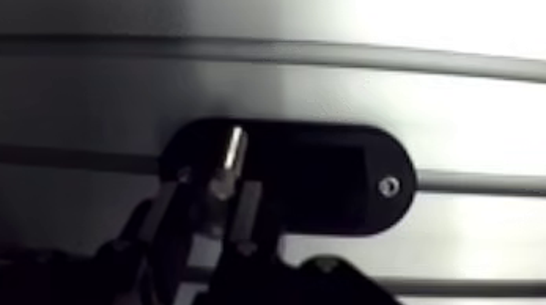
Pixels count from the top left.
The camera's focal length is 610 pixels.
(1) Camera-to-spot at (x=154, y=272) range? (in centimetres)
Solution: 14.4 cm
(2) Find the distance between the spot at (x=188, y=236) and the camera. (in centimetres)
Solution: 17.4 cm
(3) The spot at (x=475, y=104) closer than 15 cm to the lens?
Solution: No
(4) Can you measure the spot at (x=460, y=58) to the spot at (x=216, y=71)? (in centimetres)
Solution: 10.0 cm
(5) What's the range from the camera to the spot at (x=460, y=58)? (in centimetres)
Solution: 23.7 cm
(6) How far off is the spot at (x=216, y=71) from whoever took this picture? (in centimetres)
Solution: 24.2 cm
(7) What depth does the camera see the spot at (x=98, y=47) at? (in centimetres)
Solution: 24.8 cm
(8) I want to know how far the spot at (x=416, y=181) is from the camera. (in centimetres)
Solution: 23.4 cm
